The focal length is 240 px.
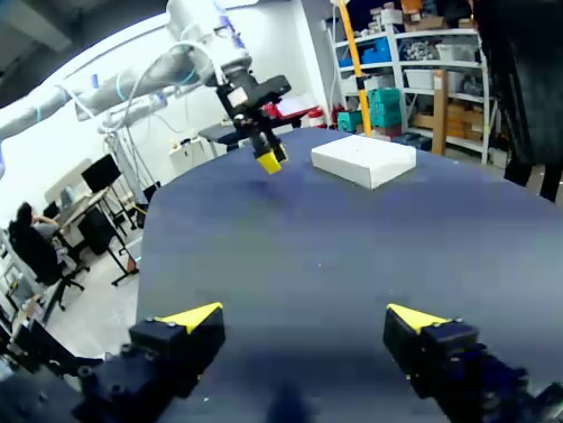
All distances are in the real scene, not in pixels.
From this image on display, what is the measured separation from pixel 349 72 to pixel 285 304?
3.90m

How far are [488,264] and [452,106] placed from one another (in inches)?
100.56

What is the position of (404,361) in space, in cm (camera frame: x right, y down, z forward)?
(4.9, 6.2, 7.3)

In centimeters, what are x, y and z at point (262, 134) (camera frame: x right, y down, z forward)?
(-3.1, -12.3, 36.0)

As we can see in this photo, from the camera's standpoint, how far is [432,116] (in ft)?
7.40

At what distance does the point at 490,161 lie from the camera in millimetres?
1657

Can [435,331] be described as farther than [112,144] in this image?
No

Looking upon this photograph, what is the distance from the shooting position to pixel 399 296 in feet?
0.71

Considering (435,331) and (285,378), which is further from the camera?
(285,378)

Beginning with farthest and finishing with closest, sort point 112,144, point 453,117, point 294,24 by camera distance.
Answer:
point 294,24, point 453,117, point 112,144

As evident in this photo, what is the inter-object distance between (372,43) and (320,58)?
3.121 feet

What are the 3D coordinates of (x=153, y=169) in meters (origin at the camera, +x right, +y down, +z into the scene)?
(-1.818, -0.589, 2.928)

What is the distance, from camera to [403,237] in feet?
0.95

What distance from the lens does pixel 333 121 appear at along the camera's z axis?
3.60 metres

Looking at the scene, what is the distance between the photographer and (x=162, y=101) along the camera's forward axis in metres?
1.49

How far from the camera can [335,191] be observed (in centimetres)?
44.5

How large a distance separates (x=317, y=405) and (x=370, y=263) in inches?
7.05

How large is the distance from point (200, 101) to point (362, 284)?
133.52 inches

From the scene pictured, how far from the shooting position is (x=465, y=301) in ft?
0.58

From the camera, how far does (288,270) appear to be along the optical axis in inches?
11.77

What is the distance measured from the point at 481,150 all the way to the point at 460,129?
353 mm

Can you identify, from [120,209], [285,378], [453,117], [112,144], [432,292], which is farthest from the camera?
[120,209]

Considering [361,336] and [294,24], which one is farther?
[294,24]
